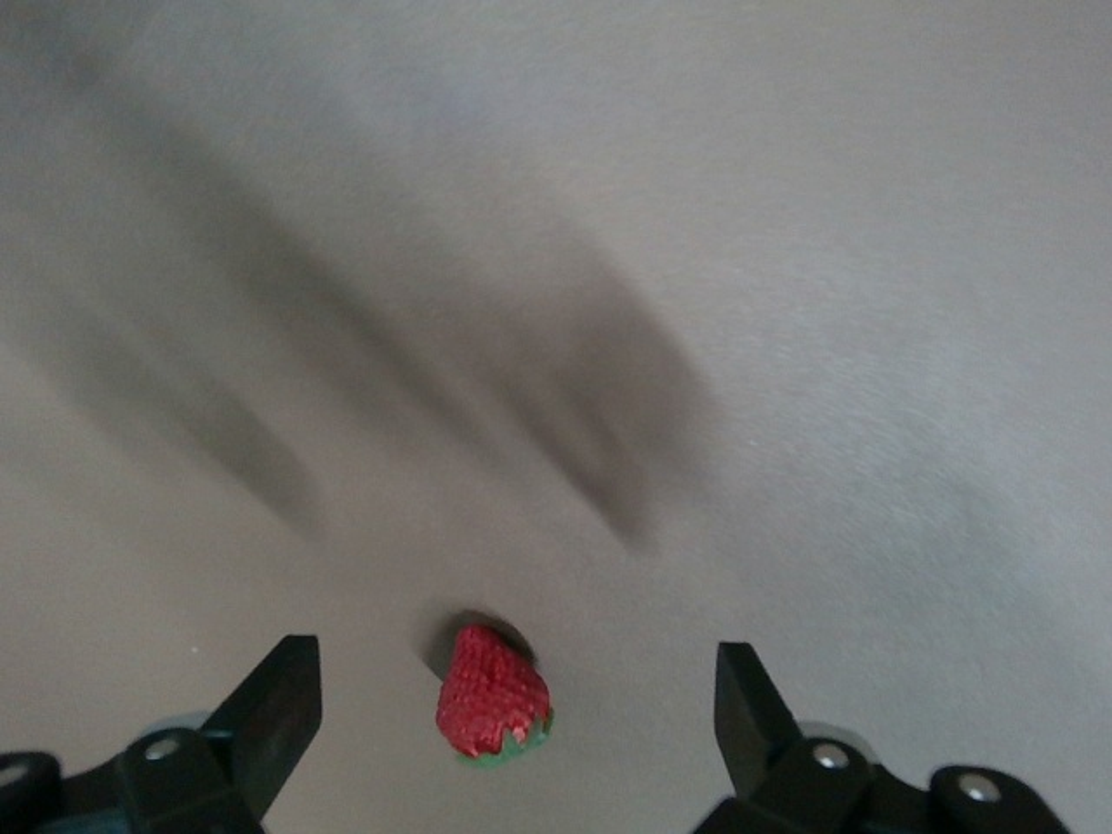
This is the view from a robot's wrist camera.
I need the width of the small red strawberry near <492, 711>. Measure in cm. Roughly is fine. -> The estimated width of the small red strawberry near <492, 711> is 3 centimeters.
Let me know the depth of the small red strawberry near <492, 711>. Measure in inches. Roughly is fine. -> From the viewpoint of this photo, the small red strawberry near <492, 711> is 7 inches away.
